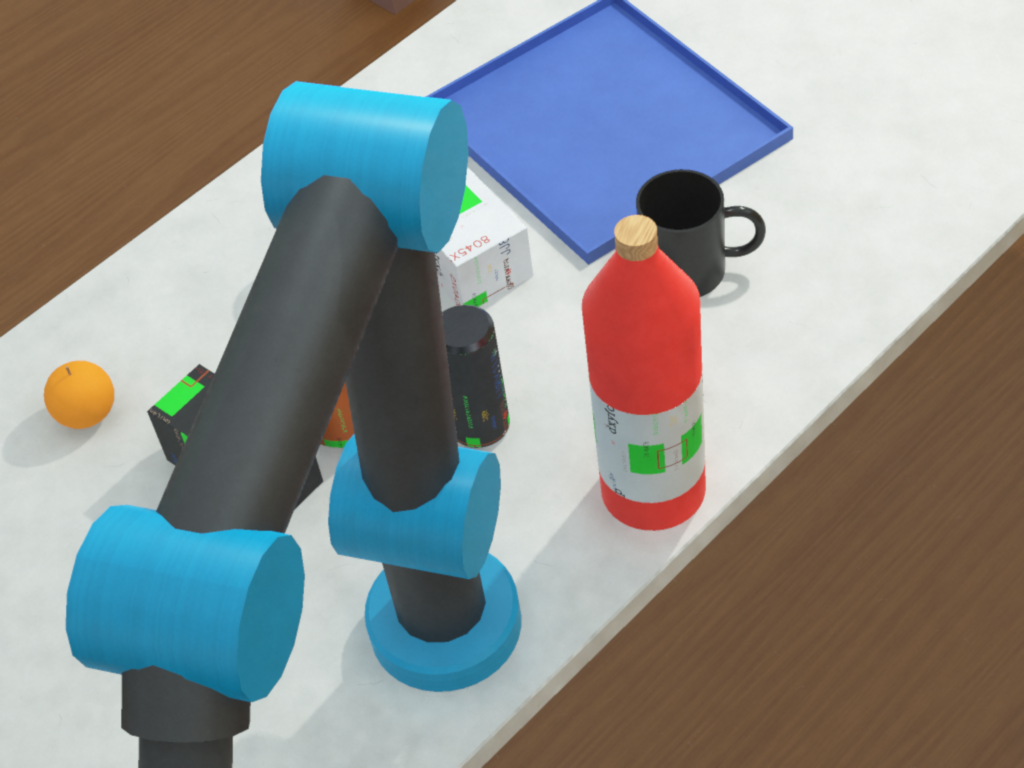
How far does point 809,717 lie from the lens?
239.9 centimetres

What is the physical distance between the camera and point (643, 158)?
1776mm

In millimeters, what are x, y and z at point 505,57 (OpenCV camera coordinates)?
(-7, -335, 1877)

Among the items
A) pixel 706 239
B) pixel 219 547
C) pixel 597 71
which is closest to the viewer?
pixel 219 547

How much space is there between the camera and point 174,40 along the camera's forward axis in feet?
11.178

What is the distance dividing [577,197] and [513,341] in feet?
0.604

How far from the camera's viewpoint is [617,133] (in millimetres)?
1802

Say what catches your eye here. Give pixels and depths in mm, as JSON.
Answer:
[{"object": "mug", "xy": [689, 209], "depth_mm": 1674}, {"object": "can", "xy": [475, 376], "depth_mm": 1499}]

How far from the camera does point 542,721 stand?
243.4 centimetres

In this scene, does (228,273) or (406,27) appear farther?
(406,27)

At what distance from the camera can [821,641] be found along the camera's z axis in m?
2.468

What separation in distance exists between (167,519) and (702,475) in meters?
0.595

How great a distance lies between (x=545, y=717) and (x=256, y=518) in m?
1.486

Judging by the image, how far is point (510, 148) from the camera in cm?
180.4

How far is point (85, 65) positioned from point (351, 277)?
2.480m

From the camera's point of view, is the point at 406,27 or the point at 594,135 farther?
the point at 406,27

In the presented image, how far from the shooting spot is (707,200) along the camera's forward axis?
1.652 metres

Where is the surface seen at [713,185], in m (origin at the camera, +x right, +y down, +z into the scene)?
(0.179, -0.177, 1.628)
